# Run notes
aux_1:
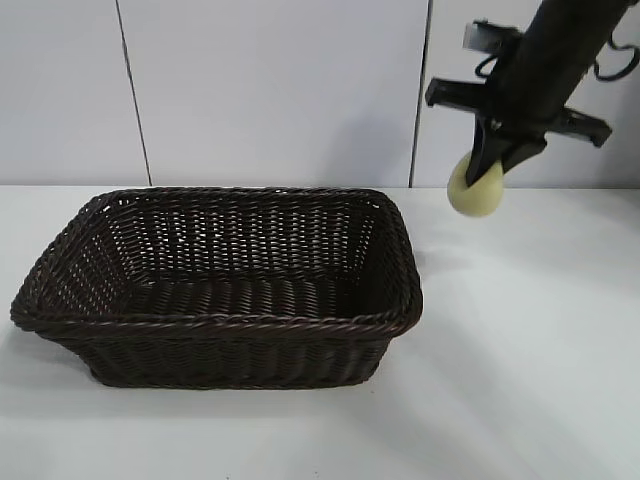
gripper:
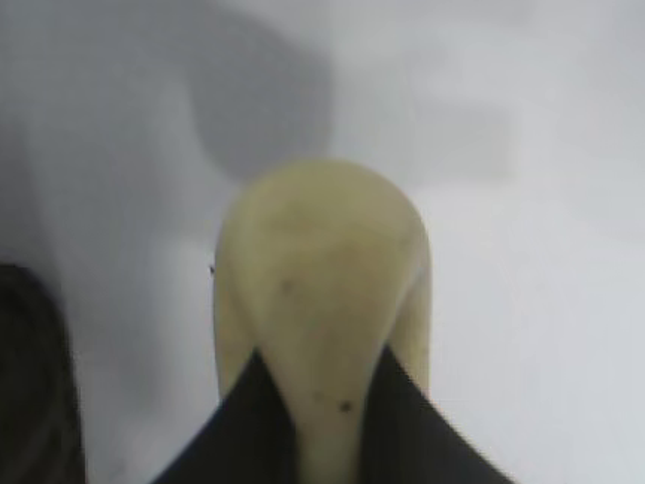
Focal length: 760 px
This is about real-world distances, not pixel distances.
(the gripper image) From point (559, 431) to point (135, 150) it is 15.0cm.
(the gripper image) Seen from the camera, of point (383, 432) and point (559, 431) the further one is point (559, 431).
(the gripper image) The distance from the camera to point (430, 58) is 21.2cm.
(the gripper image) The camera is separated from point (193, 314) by 24.3cm.
